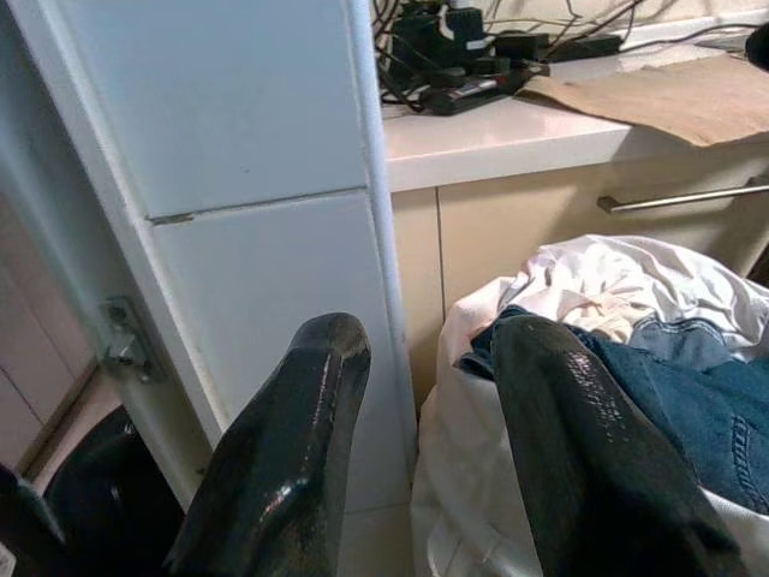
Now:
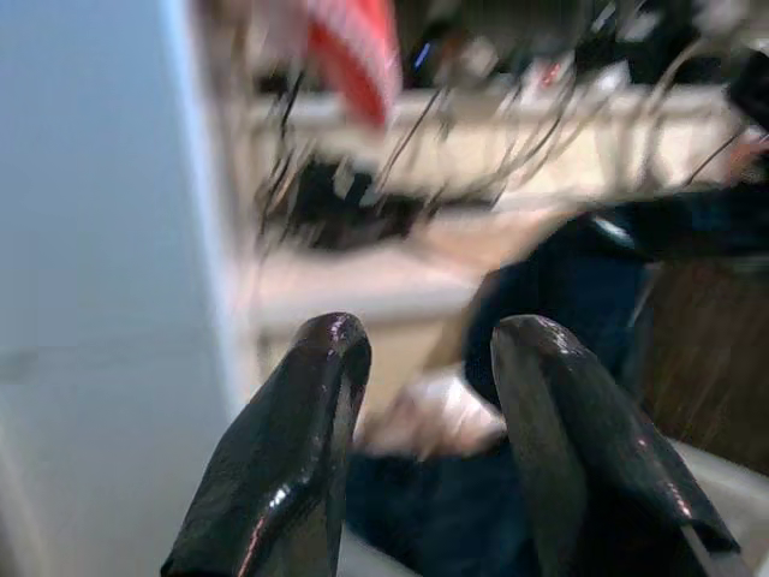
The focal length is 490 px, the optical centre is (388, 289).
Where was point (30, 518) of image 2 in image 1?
[211, 361]
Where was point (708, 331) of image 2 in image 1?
out of view
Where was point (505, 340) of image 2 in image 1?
on the gripper
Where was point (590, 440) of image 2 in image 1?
on the gripper
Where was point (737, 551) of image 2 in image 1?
on the gripper
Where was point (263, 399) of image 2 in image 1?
on the gripper
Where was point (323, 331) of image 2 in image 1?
on the gripper
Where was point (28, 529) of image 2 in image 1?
[211, 370]
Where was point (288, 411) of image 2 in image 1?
on the gripper
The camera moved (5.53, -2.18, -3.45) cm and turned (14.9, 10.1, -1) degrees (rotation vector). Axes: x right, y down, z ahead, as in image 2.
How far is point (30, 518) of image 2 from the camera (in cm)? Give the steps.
In image 1: (211, 361)
Lens distortion: small
Without the rotation = (211, 361) rotated by (-14.9, -10.1, 1) degrees = (83, 509)
Parallax in x = 83 - 30 = 53 px
Pixels from centre = 83 - 388 = -305 px
Depth = (focal length × move right - pixels from centre × move ahead) / parallax = (490 × 5.53 - (-305) × (-3.45)) / 53 = (2709.7 - 1052.25) / 53 = 1657.45 / 53 = 31.3 cm
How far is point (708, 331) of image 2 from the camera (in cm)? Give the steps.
In image 1: out of view, so can't triangulate
Depth ≈ 54.4 cm
